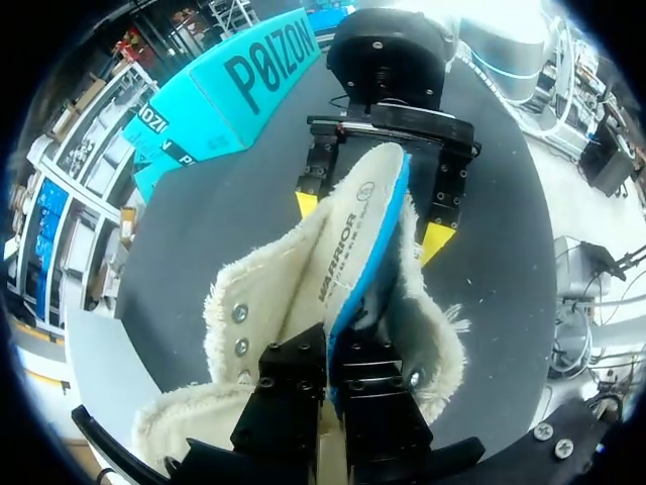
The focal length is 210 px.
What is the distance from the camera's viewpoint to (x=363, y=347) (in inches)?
3.39

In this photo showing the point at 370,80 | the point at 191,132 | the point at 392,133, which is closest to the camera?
the point at 370,80

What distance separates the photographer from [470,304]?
0.136 m

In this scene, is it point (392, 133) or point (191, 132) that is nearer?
point (392, 133)

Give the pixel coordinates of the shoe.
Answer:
(241, 313)

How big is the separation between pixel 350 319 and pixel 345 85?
5.85 inches

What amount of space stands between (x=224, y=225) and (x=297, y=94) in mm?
265

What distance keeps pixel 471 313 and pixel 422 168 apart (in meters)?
0.141

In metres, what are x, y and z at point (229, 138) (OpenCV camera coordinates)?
(-0.141, -0.156, 0.249)

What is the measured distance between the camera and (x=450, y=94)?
22.0cm

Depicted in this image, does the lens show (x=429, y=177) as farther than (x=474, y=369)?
Yes

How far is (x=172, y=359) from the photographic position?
19.0cm

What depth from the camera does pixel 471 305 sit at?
136 mm

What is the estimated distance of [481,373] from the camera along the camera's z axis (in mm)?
114

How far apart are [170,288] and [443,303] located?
0.315 metres

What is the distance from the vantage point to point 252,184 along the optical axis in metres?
0.241

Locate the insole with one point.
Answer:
(364,227)

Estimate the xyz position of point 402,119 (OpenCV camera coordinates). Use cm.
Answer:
(4.9, -8.7, 11.8)

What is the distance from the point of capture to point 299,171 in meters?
0.227
